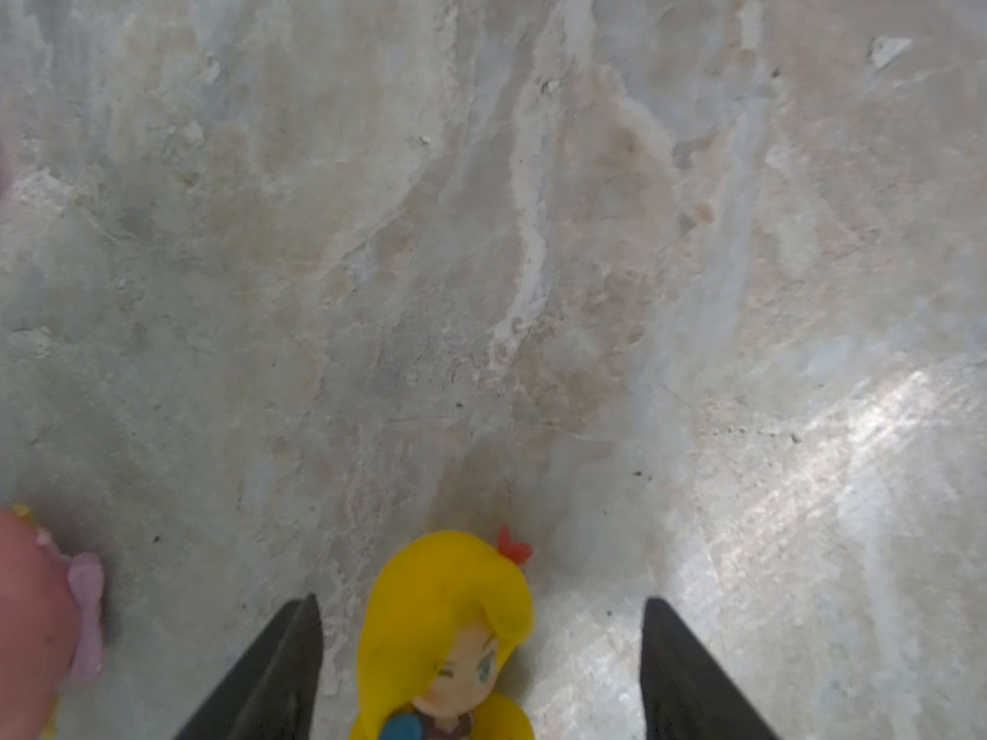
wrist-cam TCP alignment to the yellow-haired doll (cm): 1 to the left and 4 down
